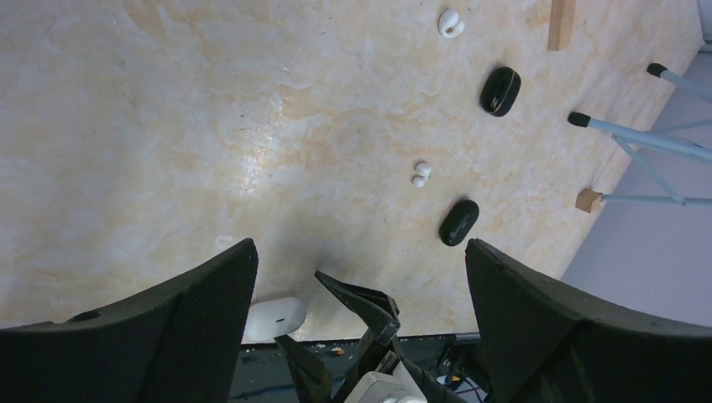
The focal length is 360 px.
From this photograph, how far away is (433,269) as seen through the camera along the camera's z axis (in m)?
0.511

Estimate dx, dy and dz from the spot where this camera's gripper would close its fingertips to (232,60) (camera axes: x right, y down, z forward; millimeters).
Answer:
(-92, -119, 105)

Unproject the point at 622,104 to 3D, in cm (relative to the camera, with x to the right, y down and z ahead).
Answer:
(46.4, -17.3, 63.8)

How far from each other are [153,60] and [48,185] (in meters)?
0.102

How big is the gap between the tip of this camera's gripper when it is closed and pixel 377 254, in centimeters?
28.4

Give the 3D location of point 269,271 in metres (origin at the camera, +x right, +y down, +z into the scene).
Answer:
(-0.089, 0.068, 0.350)

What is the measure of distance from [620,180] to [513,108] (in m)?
0.513

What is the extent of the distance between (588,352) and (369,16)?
0.296m

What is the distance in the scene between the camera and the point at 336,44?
29.3cm

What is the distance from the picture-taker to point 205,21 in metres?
0.235

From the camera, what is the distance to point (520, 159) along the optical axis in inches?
20.50

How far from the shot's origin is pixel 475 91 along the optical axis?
1.343ft

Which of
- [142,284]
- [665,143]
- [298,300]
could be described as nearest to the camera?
[142,284]

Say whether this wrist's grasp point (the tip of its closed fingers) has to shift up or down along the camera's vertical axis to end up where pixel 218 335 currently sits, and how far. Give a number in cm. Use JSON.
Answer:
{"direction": "down", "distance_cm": 2.1}

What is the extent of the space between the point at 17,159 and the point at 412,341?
0.507 metres

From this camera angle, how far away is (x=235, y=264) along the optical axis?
0.121m

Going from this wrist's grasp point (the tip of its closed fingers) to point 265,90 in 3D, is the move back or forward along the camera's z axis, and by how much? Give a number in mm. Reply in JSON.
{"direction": "forward", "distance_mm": 128}

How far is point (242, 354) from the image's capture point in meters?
0.372

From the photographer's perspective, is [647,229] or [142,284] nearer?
[142,284]

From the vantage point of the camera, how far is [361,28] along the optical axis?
300 mm

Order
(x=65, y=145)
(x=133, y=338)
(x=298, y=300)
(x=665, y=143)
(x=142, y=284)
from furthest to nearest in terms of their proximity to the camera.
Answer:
(x=665, y=143)
(x=298, y=300)
(x=142, y=284)
(x=65, y=145)
(x=133, y=338)

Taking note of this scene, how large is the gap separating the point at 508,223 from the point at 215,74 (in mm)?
487

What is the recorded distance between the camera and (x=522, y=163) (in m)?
0.529

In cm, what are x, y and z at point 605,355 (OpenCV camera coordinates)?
(4.4, 2.8, 6.4)

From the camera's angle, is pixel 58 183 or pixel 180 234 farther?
pixel 180 234

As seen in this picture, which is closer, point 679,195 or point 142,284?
point 142,284

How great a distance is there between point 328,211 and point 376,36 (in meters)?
0.166
